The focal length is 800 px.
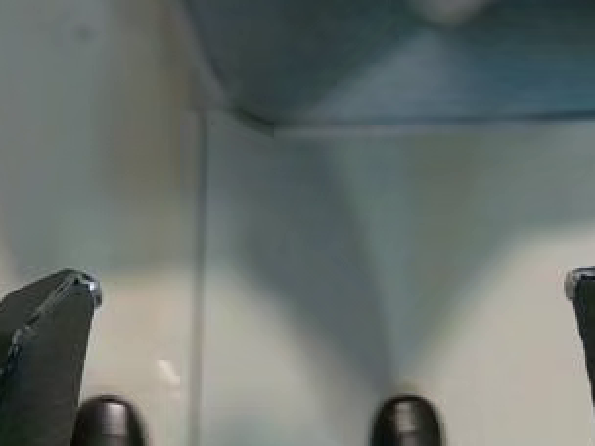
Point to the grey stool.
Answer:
(433, 24)

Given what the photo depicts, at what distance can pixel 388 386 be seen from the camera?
719 millimetres

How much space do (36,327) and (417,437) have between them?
24.97 inches

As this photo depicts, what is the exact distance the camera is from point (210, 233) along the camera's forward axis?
684mm

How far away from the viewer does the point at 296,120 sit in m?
0.34

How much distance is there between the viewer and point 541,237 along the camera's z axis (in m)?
0.79

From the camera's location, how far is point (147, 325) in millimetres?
661

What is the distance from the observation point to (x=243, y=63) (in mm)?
334

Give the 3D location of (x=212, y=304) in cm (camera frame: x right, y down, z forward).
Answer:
(-7.2, 6.8, 67.8)

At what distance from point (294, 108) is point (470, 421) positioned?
0.49m

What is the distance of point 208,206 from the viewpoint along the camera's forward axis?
0.69 metres

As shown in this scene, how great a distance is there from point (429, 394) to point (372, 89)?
1.501ft

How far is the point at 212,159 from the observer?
0.69m

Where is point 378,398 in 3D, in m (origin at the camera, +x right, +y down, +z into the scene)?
(0.073, 0.156, 0.714)

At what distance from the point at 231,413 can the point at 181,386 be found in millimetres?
49
